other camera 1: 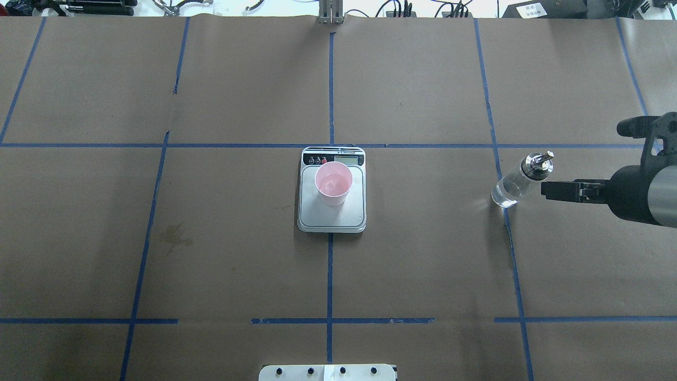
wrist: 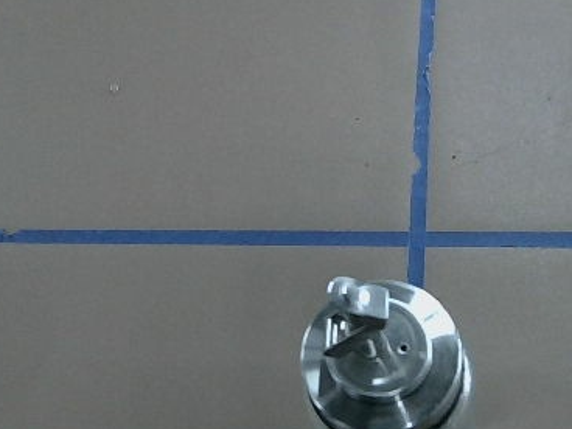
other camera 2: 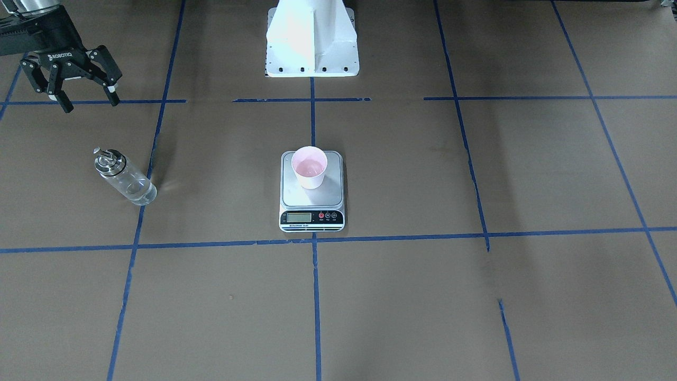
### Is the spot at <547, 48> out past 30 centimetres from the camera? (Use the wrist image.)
Yes.

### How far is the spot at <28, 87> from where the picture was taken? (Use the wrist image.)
54.1 centimetres.

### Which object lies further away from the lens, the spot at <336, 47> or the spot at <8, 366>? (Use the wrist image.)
The spot at <336, 47>.

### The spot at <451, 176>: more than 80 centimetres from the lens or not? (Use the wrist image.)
No.

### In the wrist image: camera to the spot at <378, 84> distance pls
48.2 centimetres.

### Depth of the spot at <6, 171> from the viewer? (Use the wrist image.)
50.6 centimetres.

